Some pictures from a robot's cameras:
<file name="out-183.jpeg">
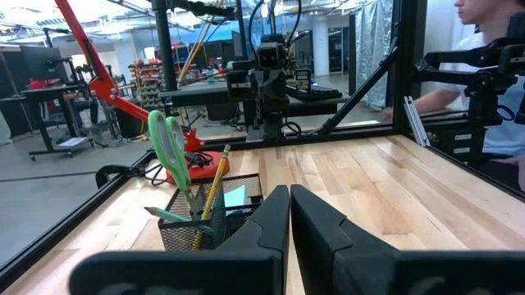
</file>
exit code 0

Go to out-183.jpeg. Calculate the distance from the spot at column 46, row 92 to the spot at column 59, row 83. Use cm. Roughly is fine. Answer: 34
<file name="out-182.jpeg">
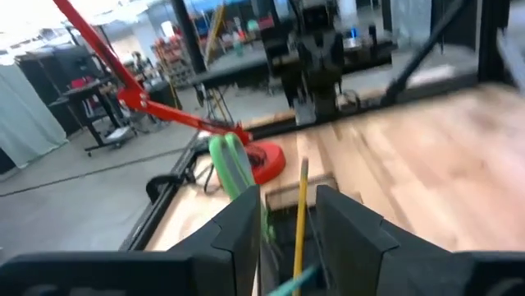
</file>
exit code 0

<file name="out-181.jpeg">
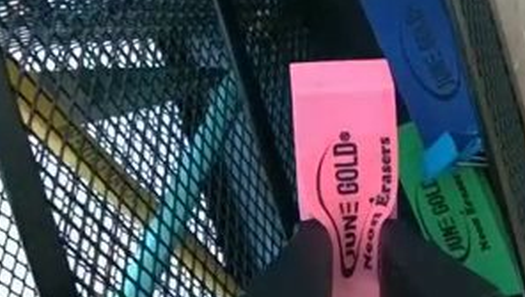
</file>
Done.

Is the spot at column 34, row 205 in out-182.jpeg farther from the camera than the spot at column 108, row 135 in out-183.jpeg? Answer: No.
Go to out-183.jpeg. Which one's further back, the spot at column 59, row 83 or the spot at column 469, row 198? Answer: spot at column 59, row 83
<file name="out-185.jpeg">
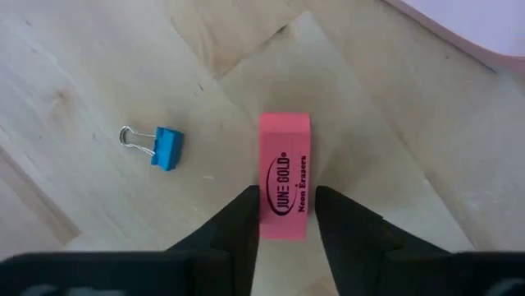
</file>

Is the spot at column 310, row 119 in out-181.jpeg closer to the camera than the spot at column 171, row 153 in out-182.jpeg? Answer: Yes.
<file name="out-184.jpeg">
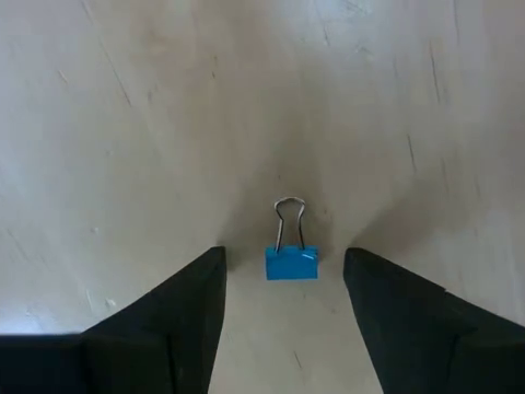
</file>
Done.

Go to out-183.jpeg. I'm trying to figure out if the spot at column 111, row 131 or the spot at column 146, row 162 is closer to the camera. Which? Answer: spot at column 146, row 162
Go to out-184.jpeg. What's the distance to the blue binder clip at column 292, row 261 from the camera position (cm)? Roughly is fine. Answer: 11
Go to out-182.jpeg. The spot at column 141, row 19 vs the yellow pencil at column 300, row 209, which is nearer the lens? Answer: yellow pencil at column 300, row 209
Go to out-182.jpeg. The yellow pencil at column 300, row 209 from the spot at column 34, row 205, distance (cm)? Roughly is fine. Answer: 386
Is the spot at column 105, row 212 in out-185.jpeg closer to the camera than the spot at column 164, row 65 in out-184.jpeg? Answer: No.
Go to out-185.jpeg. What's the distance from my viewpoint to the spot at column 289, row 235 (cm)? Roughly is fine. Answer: 11
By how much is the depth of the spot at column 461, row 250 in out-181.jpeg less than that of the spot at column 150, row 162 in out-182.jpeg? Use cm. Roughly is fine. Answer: 296
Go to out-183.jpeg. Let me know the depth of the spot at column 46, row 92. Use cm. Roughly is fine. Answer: 318
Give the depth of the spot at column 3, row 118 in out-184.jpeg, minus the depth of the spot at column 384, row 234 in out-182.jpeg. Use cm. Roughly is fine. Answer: 3
